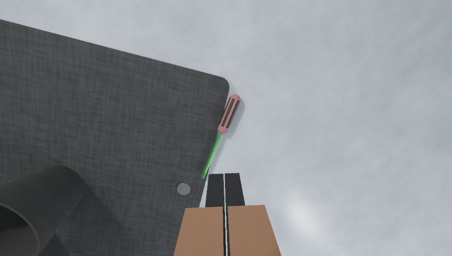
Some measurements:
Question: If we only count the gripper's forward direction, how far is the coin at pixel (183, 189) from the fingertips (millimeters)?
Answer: 110 millimeters.

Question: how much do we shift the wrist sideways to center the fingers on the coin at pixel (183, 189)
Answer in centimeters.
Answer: Left: 5.7 centimeters.

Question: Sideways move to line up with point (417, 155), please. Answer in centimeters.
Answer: Right: 27.7 centimeters.

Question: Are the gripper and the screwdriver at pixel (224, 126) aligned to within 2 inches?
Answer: Yes.

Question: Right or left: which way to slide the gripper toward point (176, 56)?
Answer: Left.

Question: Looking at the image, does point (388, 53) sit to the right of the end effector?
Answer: Yes.

